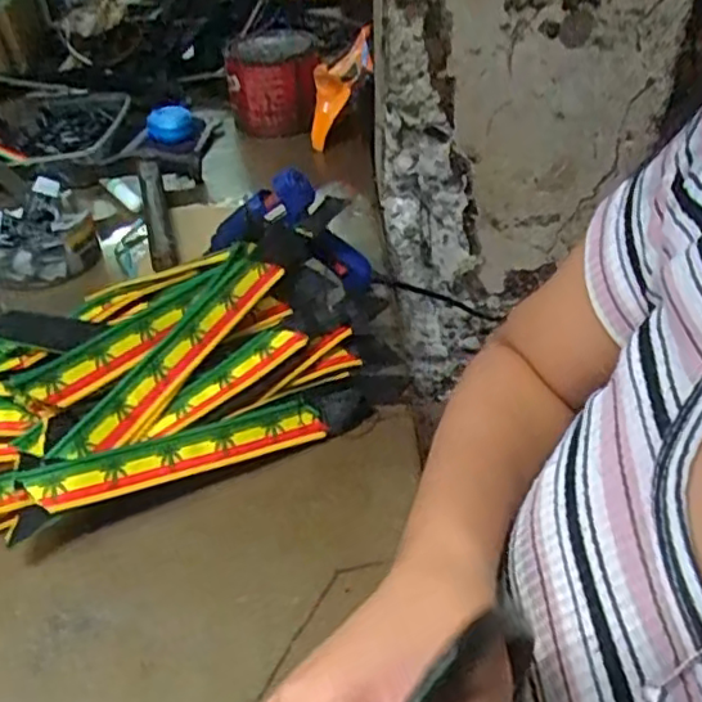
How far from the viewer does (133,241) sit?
66.2 centimetres

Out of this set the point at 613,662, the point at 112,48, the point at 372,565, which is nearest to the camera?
the point at 613,662

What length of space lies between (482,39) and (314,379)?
0.263m

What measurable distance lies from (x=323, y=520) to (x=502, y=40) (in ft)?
1.135

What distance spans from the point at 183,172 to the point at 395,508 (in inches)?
18.11

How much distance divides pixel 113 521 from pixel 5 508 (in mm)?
61

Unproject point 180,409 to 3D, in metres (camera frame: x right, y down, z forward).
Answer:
(-0.103, 0.035, 0.443)

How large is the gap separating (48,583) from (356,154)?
0.567 meters

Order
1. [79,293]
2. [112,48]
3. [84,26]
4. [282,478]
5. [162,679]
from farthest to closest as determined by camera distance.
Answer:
[84,26]
[112,48]
[79,293]
[282,478]
[162,679]

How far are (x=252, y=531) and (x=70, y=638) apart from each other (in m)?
0.106

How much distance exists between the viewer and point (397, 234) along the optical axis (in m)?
0.689

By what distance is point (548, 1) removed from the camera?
492 mm

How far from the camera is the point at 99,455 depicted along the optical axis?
0.409 metres

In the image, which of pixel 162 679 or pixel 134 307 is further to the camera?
pixel 134 307

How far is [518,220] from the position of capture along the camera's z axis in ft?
1.968

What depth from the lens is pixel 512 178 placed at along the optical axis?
57.6 cm

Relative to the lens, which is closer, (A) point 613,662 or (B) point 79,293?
(A) point 613,662

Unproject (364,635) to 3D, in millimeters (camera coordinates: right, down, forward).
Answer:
(4, 85, 220)

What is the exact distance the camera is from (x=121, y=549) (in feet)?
1.347

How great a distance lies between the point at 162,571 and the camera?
1.309 feet

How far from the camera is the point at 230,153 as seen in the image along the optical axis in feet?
2.720

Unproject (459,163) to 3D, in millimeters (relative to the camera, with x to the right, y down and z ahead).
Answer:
(84, -145, 568)

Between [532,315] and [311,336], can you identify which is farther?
[311,336]
